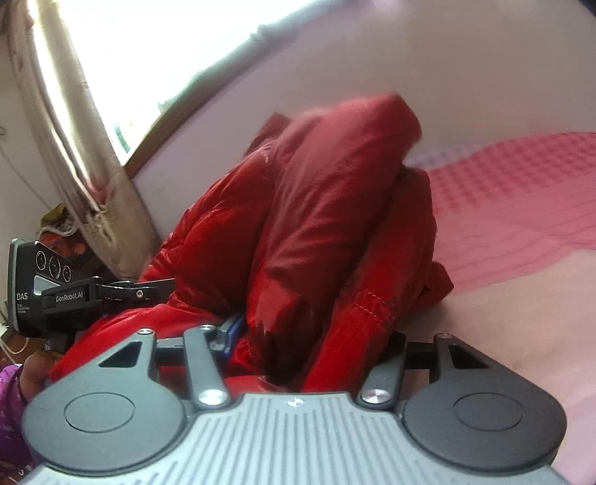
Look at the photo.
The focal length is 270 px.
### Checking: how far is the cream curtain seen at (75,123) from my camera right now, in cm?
approx. 74.4 cm

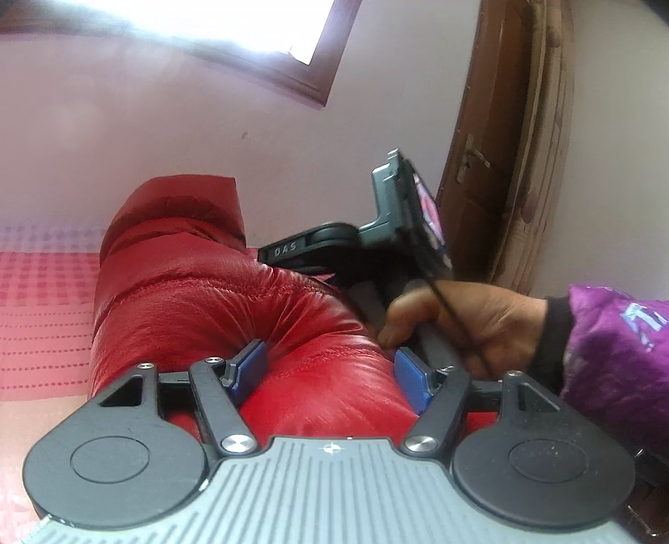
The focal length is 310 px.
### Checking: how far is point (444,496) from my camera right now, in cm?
approx. 4.6 cm

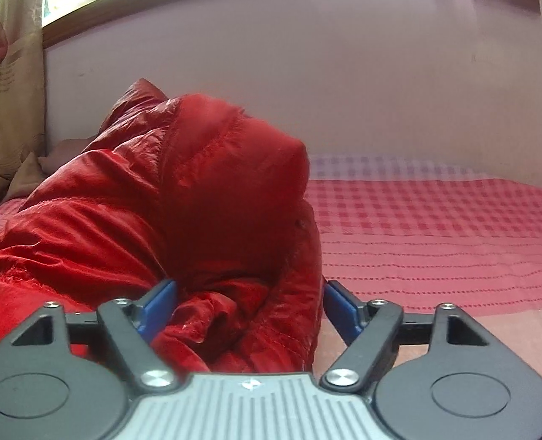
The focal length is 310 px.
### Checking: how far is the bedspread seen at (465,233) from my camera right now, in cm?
approx. 35.9 cm

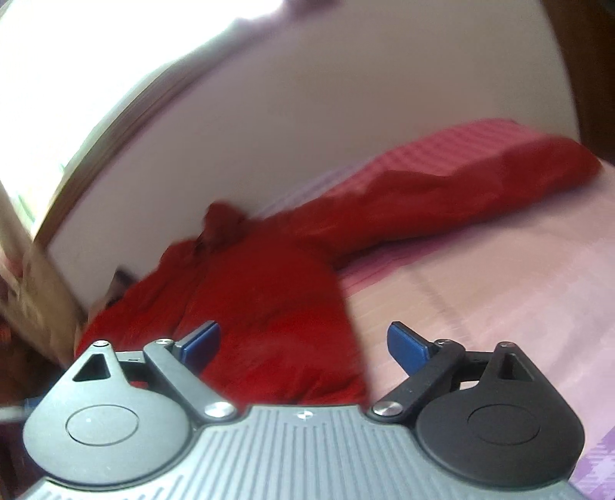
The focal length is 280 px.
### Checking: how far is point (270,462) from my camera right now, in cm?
approx. 4.2 cm

